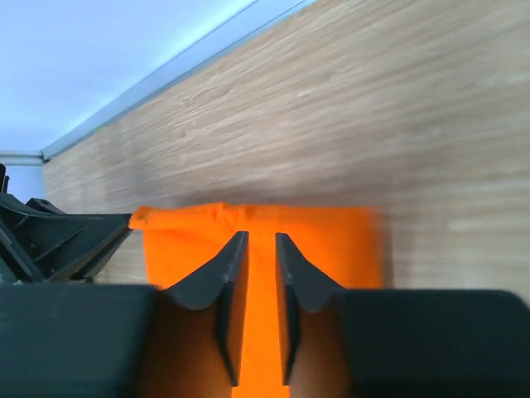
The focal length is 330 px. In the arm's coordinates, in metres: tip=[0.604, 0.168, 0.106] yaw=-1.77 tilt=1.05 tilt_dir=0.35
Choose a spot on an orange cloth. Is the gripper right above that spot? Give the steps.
Orange cloth: at (337, 238)
Spot straight below the gripper: (337, 224)
Gap right in the picture ≈ 0.001 m
Gap up in the picture ≈ -0.009 m
Picture right, in the arm's axes = (cos(yaw), sin(yaw)) = (cos(-1.77), sin(-1.77)) = (-0.198, -0.980)
Picture up, in the arm's axes = (-sin(yaw), cos(yaw)) = (0.980, -0.198)
Move = gap right * picture right + gap up * picture up = 0.001 * (-0.198, -0.980) + (-0.009) * (0.980, -0.198) = (-0.009, 0.001) m
Target = tip + move = (0.604, 0.168) + (-0.009, 0.001) = (0.595, 0.169) m
Length of the move = sqrt((-0.009)^2 + 0.001^2) = 0.009 m
Lined up (within 0.02 m)? 0.009 < 0.02, so yes
